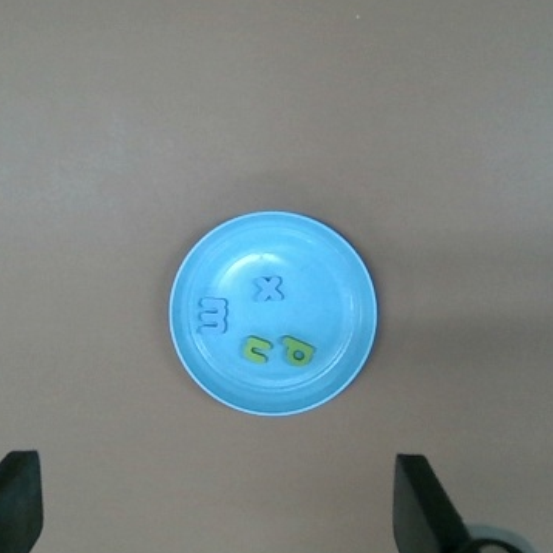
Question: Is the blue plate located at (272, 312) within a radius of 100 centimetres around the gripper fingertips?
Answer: Yes

